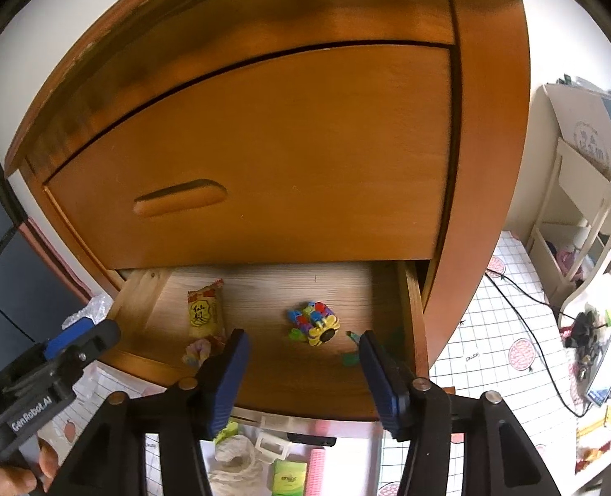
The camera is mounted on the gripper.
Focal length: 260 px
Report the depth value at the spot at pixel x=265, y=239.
7.4 in
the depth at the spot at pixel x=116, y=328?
5.3 in
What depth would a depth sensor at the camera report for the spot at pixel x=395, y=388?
2.8 in
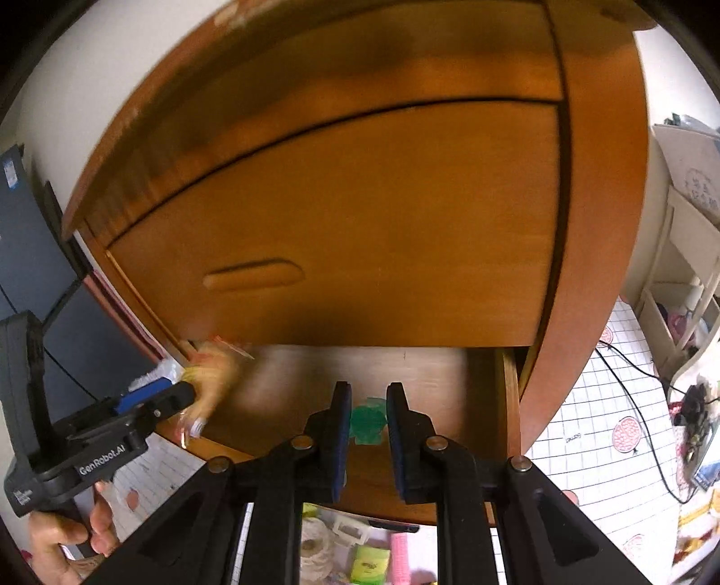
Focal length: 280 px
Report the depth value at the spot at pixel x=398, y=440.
3.3 in
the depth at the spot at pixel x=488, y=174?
3.8 in
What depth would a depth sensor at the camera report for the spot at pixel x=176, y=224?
6.0 in
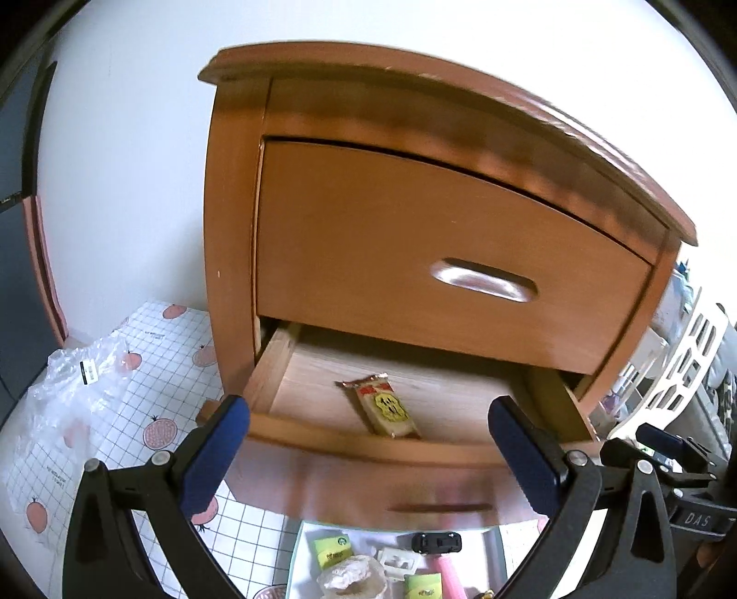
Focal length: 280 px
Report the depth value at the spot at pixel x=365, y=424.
11.0 in
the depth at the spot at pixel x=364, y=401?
11.1 in
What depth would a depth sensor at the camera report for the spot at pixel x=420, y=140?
6.3 in
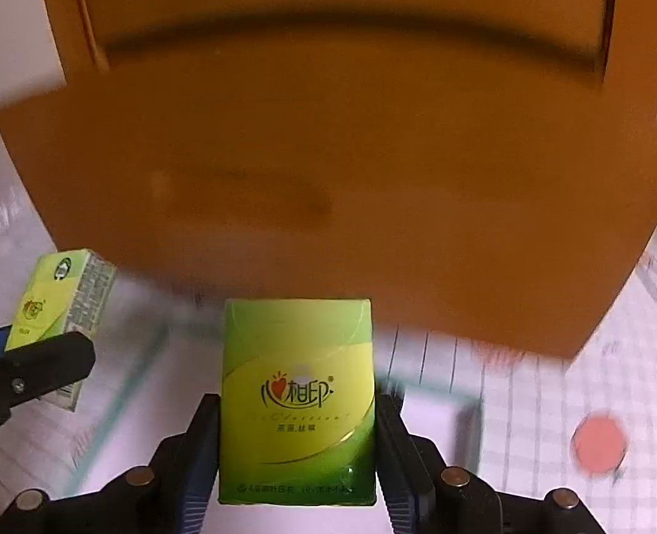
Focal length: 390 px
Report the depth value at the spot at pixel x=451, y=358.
13.4 in
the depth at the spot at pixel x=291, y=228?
7.4 in
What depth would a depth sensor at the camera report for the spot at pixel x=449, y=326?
8.0 in
